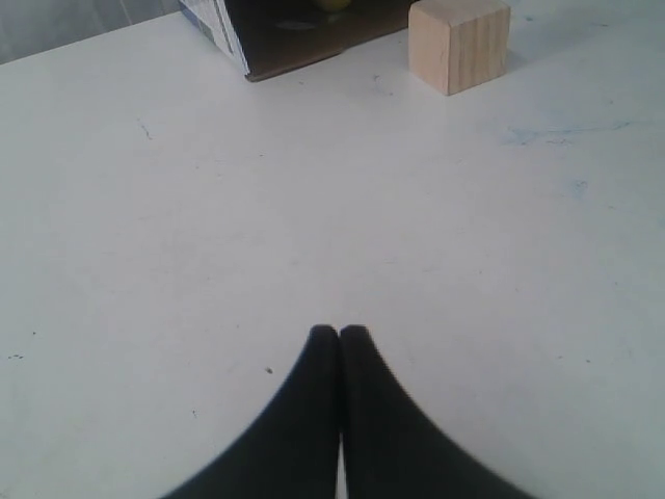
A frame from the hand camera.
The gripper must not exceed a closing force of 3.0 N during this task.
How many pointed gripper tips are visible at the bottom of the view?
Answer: Two gripper tips
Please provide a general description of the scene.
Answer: The view shows a pale, largely empty work surface with scattered specks and faint blue marks. A wooden block stands near the top right, beside an open container that is partly cut off by the top edge. The dark gripper of the device extends into view from the bottom.
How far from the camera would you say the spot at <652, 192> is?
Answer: 13.0 inches
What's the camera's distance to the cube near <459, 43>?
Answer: 16.5 inches
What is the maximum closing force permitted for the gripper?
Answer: The maximum permitted closing force is 3.0 N.
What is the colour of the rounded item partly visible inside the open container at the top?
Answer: The rounded item is yellow.
